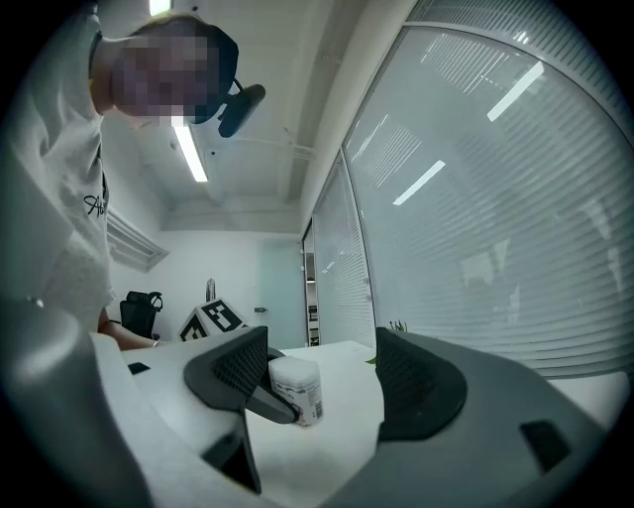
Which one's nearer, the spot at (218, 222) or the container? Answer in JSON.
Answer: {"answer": "container"}
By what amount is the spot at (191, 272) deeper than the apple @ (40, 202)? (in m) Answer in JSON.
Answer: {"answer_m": null}
